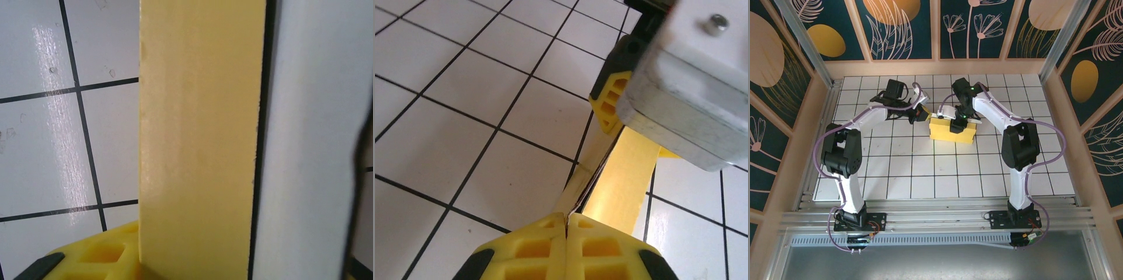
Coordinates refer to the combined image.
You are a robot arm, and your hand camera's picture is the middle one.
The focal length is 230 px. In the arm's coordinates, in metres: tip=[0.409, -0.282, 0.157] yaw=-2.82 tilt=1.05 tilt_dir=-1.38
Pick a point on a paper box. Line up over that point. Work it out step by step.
Paper box: at (623, 169)
Going straight down, the gripper lands at: (527, 260)
Offset right in the image ≈ 0.035 m
Offset up in the image ≈ 0.033 m
Image right, in the arm's axes = (cos(yaw), sin(yaw)) = (cos(-2.82), sin(-2.82)) = (-0.949, -0.316)
Image up, in the arm's axes = (-sin(yaw), cos(yaw)) = (0.316, -0.949)
Move = offset right · image right + offset up · image up = 0.035 · (-0.949, -0.316) + 0.033 · (0.316, -0.949) = (-0.023, -0.042) m
Target = tip + move = (0.409, -0.282) + (-0.023, -0.042) = (0.386, -0.324) m
Distance to move = √((-0.023)² + (-0.042)²) = 0.048 m
Already lined up (within 0.02 m)? 0.048 ≥ 0.02, so no
